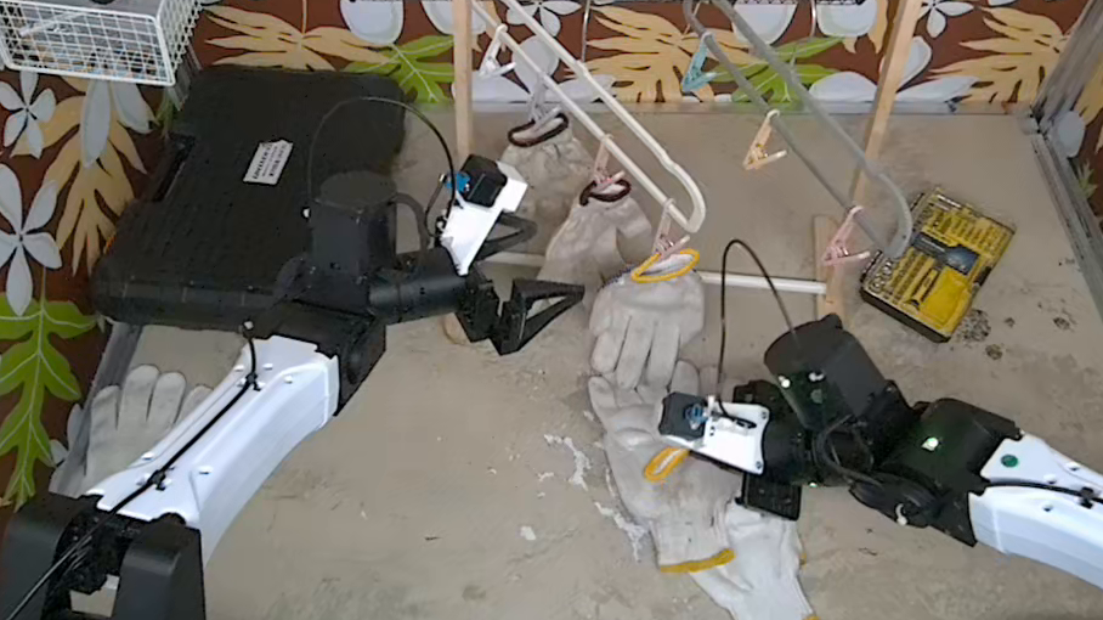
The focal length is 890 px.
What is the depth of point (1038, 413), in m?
0.953
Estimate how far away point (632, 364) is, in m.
0.959
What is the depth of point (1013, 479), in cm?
54.8
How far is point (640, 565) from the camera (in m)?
0.854
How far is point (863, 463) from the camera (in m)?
0.614
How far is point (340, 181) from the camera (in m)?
0.684
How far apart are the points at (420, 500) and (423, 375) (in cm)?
14.4
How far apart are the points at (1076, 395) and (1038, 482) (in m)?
0.506
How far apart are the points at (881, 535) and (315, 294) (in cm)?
59.4
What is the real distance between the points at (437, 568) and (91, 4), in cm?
61.6
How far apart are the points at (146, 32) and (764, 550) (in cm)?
73.7
